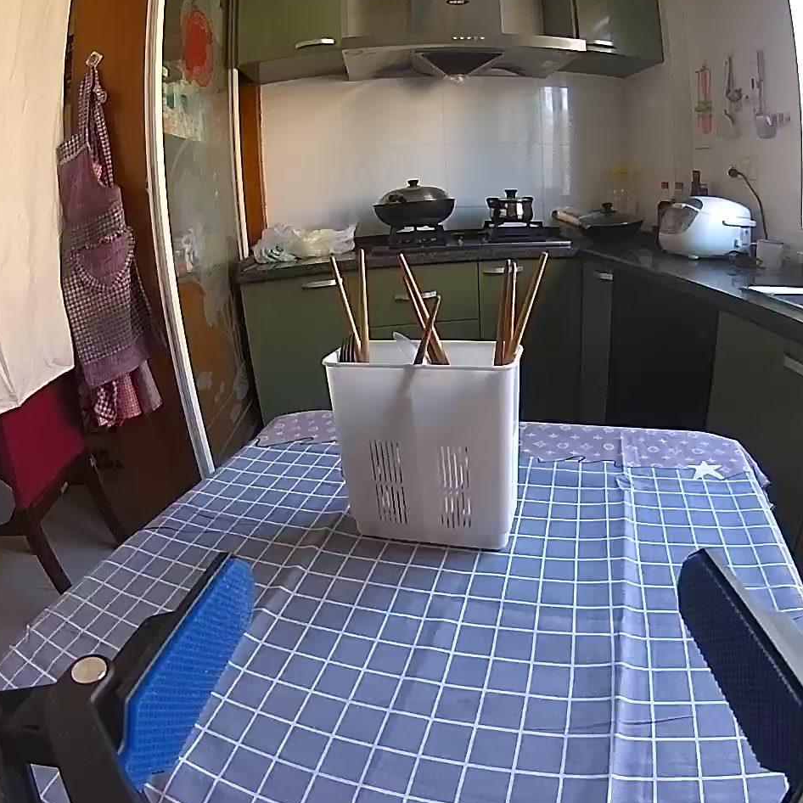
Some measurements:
Question: Across, is the basket located at (x=423, y=435) bigger than 0.06 meters?
Answer: yep

Question: Which of these two is further from the camera: the basket located at (x=423, y=435), the blue checked cloth?
Answer: the basket

